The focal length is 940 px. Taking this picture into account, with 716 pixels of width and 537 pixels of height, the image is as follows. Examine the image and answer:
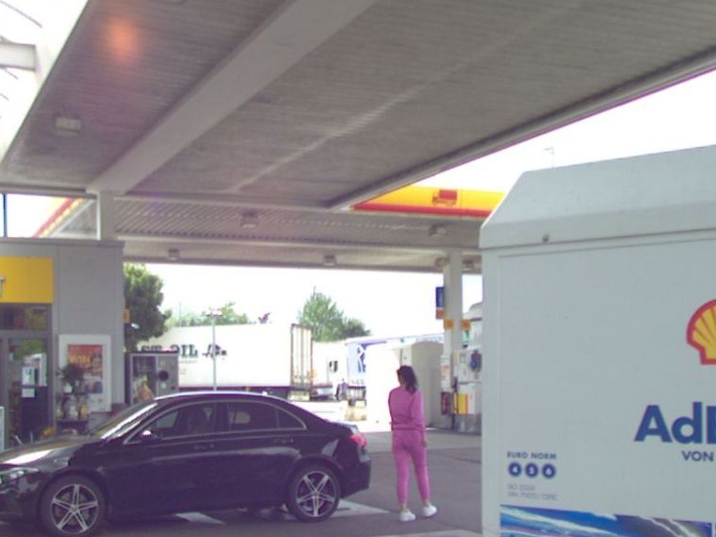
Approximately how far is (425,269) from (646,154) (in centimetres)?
2857

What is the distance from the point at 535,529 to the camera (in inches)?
384

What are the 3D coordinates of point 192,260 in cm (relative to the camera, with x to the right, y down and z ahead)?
(-495, -27, 2770)

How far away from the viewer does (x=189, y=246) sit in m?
24.8

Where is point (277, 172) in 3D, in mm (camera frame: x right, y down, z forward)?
(-1434, -1616, 16583)

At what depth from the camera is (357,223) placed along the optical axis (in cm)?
2229

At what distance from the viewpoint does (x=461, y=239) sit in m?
25.2

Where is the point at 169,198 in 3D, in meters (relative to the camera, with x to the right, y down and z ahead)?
(-3.70, -1.35, 18.18)

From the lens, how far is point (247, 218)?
68.0 ft

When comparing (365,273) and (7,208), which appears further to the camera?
(365,273)

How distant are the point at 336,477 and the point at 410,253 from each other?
16413mm

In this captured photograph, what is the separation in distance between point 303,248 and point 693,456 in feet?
71.7

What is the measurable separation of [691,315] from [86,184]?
581 inches

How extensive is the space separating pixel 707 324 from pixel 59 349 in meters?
14.5

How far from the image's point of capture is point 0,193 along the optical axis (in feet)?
54.3

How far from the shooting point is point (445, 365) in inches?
1044

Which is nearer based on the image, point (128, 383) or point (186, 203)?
point (128, 383)

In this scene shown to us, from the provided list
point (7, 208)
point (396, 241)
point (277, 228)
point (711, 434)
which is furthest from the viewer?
point (396, 241)

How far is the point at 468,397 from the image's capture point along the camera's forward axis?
2550 cm

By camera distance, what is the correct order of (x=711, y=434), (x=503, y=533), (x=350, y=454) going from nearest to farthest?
(x=711, y=434), (x=503, y=533), (x=350, y=454)

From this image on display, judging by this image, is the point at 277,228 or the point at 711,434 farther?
the point at 277,228

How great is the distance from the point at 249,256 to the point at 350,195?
29.4 feet

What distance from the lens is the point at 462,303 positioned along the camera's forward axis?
2677cm
